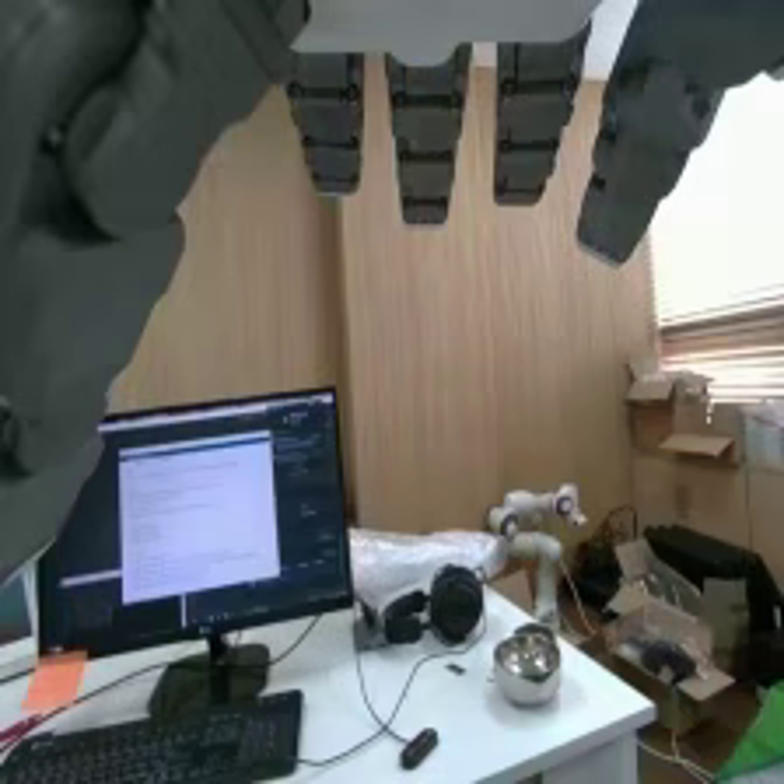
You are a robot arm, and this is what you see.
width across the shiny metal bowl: 4 inches
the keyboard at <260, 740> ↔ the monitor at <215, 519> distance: 12 inches
